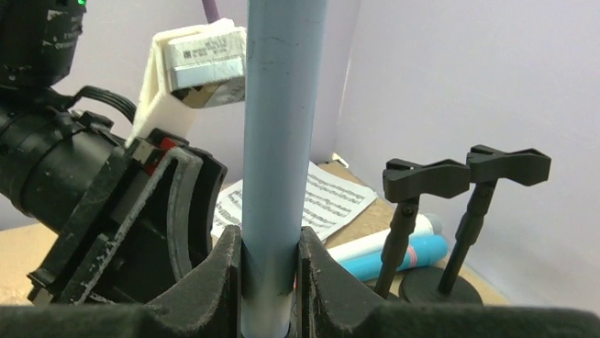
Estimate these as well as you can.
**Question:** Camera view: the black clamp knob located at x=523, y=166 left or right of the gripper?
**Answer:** Right

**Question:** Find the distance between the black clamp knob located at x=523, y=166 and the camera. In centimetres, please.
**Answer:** 41.0 centimeters

